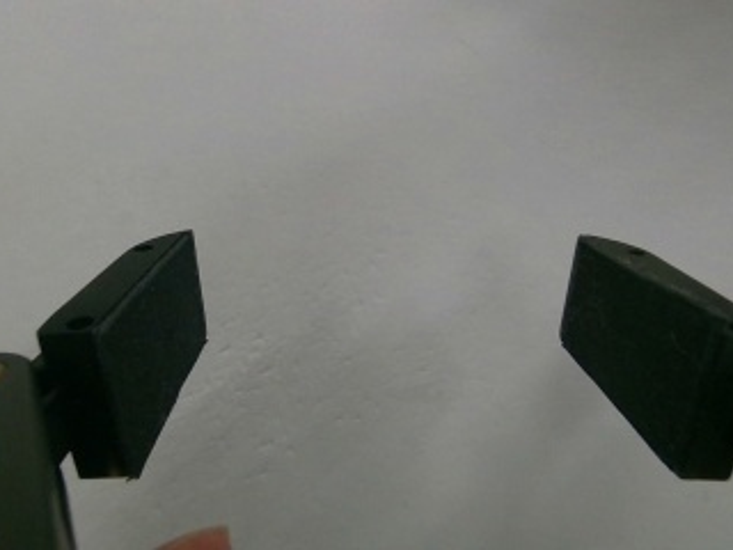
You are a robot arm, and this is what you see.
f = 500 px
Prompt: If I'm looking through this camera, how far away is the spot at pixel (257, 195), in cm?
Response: 15.0 cm.

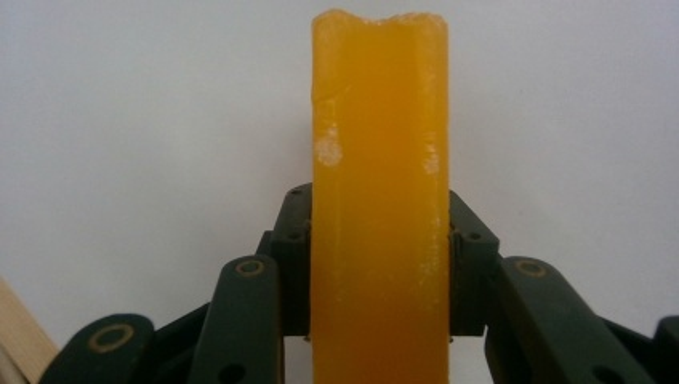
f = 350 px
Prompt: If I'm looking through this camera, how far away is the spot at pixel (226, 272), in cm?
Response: 7.1 cm.

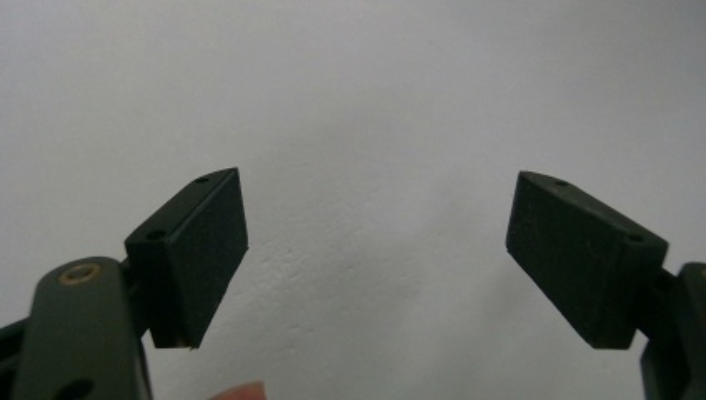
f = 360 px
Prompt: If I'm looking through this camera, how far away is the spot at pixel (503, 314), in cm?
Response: 12.3 cm.

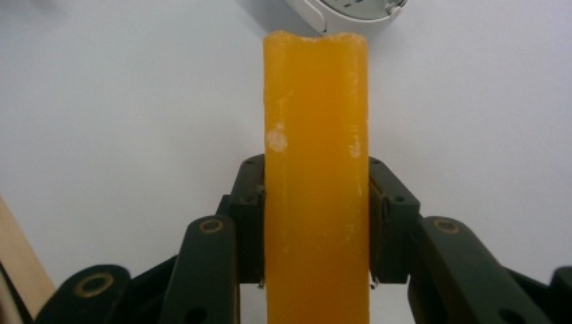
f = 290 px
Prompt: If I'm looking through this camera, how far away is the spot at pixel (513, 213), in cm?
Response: 21.3 cm.

